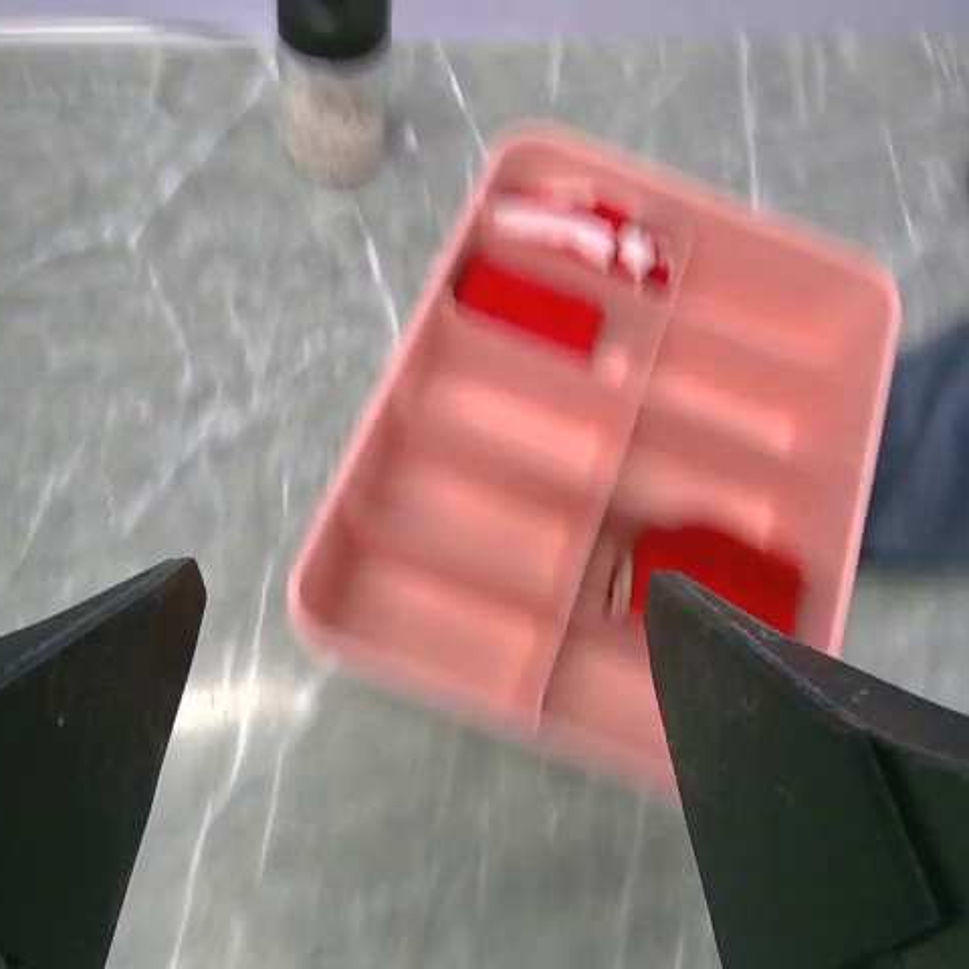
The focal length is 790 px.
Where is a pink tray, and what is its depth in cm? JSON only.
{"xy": [507, 459], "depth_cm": 38.5}
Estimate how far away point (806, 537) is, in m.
0.402
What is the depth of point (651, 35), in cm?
59.0
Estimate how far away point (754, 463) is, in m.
0.417
